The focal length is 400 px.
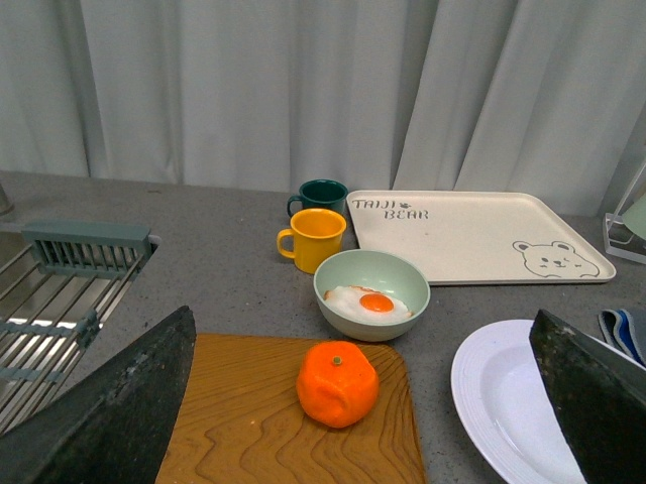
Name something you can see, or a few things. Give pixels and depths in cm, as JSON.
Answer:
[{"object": "sink grid", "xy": [61, 292], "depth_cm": 60.3}]

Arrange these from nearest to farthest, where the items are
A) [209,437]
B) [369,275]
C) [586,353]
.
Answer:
[586,353] → [209,437] → [369,275]

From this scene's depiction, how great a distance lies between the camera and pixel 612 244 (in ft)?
2.190

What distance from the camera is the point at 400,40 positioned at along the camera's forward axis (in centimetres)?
63.0

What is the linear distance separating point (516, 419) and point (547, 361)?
35.2cm

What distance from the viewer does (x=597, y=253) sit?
637 mm

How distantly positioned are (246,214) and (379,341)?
1.176 feet

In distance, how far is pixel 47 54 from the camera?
0.669 metres

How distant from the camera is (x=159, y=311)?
0.493 meters

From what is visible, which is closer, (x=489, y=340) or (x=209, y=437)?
(x=209, y=437)

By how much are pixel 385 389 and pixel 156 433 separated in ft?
1.143

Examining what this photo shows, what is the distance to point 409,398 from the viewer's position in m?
0.395

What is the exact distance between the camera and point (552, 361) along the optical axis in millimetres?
91

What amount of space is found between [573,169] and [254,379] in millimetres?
674

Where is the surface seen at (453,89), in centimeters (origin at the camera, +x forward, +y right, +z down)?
(66.1, 21.7, -26.2)

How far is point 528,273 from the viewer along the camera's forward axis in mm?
594

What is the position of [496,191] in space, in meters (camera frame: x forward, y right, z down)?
(0.777, 0.336, -0.111)

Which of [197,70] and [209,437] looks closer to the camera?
[209,437]
